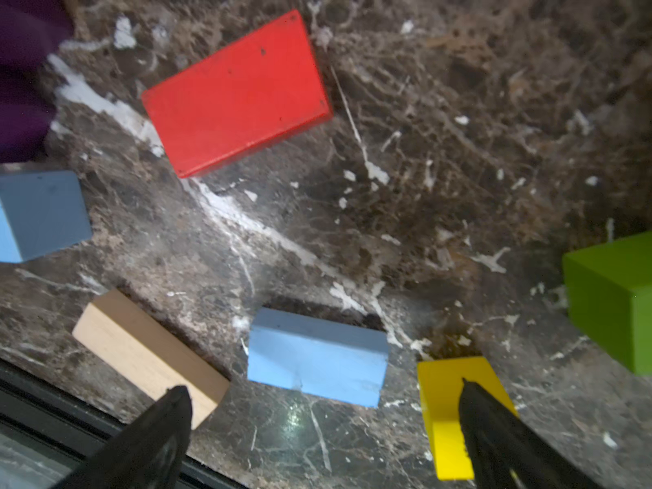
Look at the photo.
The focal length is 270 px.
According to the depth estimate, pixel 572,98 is 0.09 m from the camera.
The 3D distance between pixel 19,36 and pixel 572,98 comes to 0.19 m.
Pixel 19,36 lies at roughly 0.09 m from the camera.
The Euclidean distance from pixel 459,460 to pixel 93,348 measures 0.17 m.
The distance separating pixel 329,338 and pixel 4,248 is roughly 0.13 m.
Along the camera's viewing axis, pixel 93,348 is 0.13 m out.
